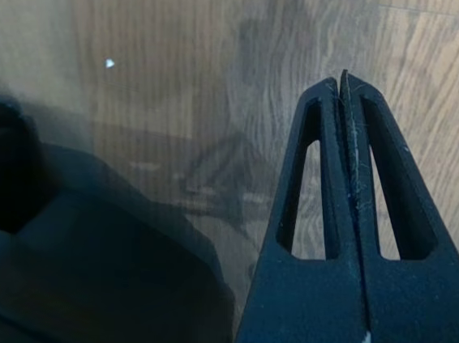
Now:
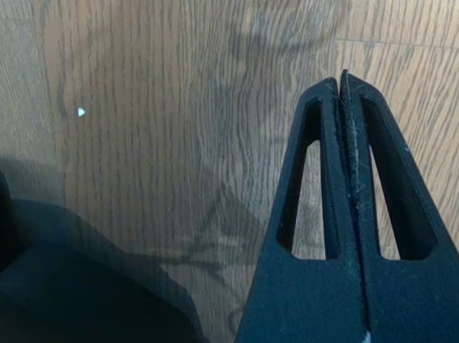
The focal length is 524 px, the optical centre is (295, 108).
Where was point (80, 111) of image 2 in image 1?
[109, 62]
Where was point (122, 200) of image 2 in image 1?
[149, 151]
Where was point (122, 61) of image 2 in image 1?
[153, 14]
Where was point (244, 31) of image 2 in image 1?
out of view
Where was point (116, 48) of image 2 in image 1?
[147, 1]
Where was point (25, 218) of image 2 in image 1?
[54, 161]
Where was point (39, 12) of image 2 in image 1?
out of view
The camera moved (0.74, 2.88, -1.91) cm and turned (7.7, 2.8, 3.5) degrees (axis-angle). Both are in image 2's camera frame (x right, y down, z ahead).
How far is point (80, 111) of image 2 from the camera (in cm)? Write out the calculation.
Same point in image 1: (109, 62)
Lens distortion: small
Without the rotation = (109, 62) rotated by (-7.7, -2.8, -3.5) degrees = (80, 145)
Parallax in y = 145 − 111 = 34 px
Pixels from centre = 145 − 108 = 37 px
Depth = (focal length × move down − pixels from centre × move ahead) ÷ parallax = (524 × 2.88 − 37 × (-1.91)) ÷ 34 = (1509.12 − (-70.67)) ÷ 34 = 1579.79 ÷ 34 = 46.5 cm
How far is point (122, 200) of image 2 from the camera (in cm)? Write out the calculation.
Same point in image 1: (149, 151)
Lens distortion: small
Without the rotation = (149, 151) rotated by (-7.7, -2.8, -3.5) degrees = (123, 234)
Parallax in y = 234 − 200 = 34 px
Pixels from centre = 234 − 108 = 126 px
Depth = (focal length × move down − pixels from centre × move ahead) ÷ parallax = (524 × 2.88 − 126 × (-1.91)) ÷ 34 = (1509.12 − (-240.66)) ÷ 34 = 1749.78 ÷ 34 = 51.5 cm
